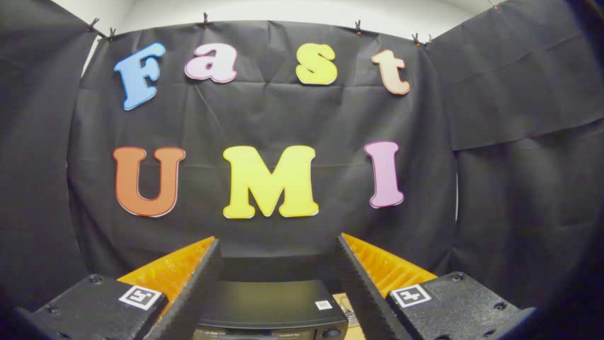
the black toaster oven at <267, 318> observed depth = 0.343 m
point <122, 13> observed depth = 0.846 m
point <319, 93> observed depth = 0.862 m
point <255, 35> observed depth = 0.870 m
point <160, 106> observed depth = 0.731 m
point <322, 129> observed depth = 0.847 m
